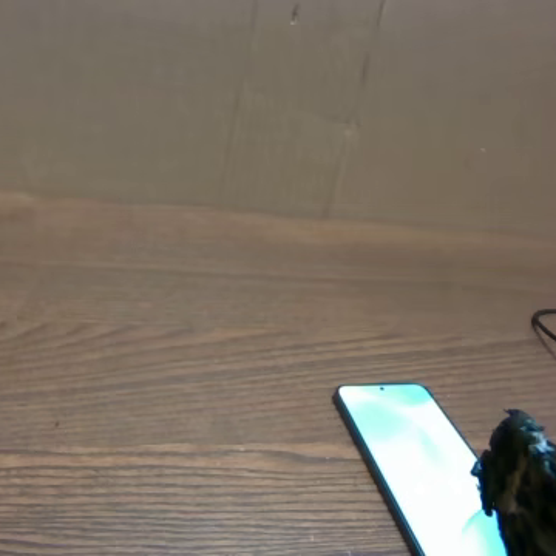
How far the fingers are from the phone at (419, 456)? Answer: 27.3 centimetres.
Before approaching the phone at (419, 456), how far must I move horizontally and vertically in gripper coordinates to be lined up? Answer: Right 13.1 centimetres, then down 17.0 centimetres.
